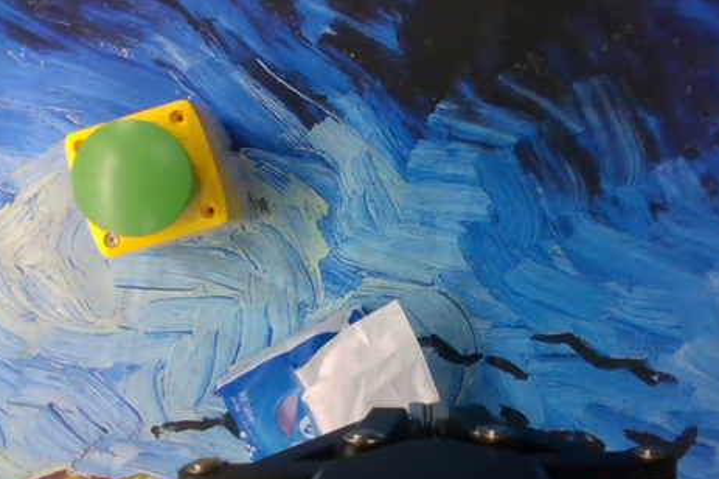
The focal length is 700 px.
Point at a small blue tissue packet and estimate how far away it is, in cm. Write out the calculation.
Position in the image: (345, 367)
Edge pixels: (228, 408), (419, 347)
Size in pixels = √((419 − 228)² + (408 − 347)²) = 201 px
Actual size ≈ 11.2 cm
Depth = focal length × actual size / size in pixels = 700 × 11.2 / 201 = 39.0 cm
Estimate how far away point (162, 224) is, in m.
0.353
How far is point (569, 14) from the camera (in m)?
0.445
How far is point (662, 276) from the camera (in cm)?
44.8
